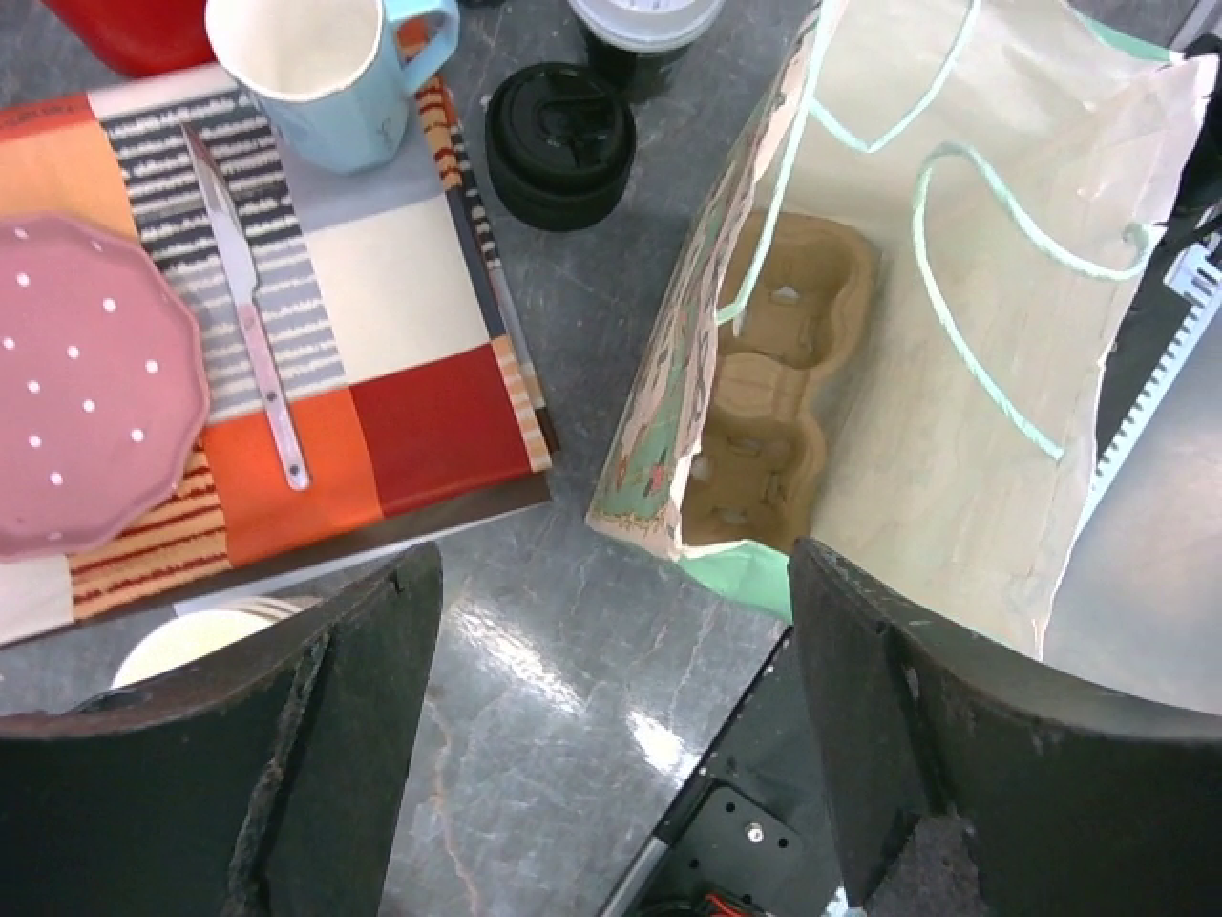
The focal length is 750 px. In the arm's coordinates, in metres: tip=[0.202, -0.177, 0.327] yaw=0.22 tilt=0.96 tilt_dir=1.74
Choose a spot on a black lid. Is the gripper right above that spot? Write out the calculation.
Black lid: at (562, 128)
Where the gripper would land: (587, 534)
Error right in the image ~ -0.016 m
Error up in the image ~ 0.232 m
Image right, in the arm's axes = (cos(yaw), sin(yaw)) = (cos(0.22), sin(0.22)) = (0.976, 0.218)
Image up, in the arm's axes = (-sin(yaw), cos(yaw)) = (-0.218, 0.976)
Move = error right * image right + error up * image up = -0.016 * (0.976, 0.218) + 0.232 * (-0.218, 0.976) = (-0.066, 0.223) m
Target = tip + move = (0.202, -0.177) + (-0.066, 0.223) = (0.136, 0.046) m
Distance to move = sqrt((-0.066)**2 + 0.223**2) = 0.233 m
Lined up (within 0.02 m)? 0.233 >= 0.02, so no
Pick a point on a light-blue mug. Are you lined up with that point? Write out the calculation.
Light-blue mug: at (319, 65)
Where the gripper would land: (587, 534)
Error right in the image ~ -0.143 m
Error up in the image ~ 0.248 m
Image right, in the arm's axes = (cos(yaw), sin(yaw)) = (cos(0.22), sin(0.22)) = (0.976, 0.218)
Image up, in the arm's axes = (-sin(yaw), cos(yaw)) = (-0.218, 0.976)
Move = error right * image right + error up * image up = -0.143 * (0.976, 0.218) + 0.248 * (-0.218, 0.976) = (-0.194, 0.211) m
Target = tip + move = (0.202, -0.177) + (-0.194, 0.211) = (0.008, 0.034) m
Distance to move = sqrt((-0.194)**2 + 0.211**2) = 0.287 m
Lined up (within 0.02 m)? 0.287 >= 0.02, so no
